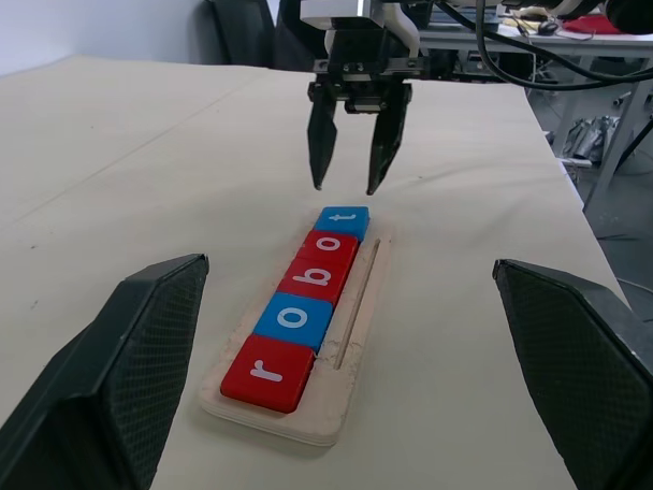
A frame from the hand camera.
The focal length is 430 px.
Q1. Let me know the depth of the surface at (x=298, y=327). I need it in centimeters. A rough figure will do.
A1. 20 cm from the camera.

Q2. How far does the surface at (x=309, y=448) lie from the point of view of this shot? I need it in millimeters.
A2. Maybe 161 mm.

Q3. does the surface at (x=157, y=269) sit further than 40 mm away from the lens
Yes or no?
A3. yes

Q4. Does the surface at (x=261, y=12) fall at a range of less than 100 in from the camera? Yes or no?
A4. yes

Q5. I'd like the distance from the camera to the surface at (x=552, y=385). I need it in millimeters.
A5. Approximately 79 mm.

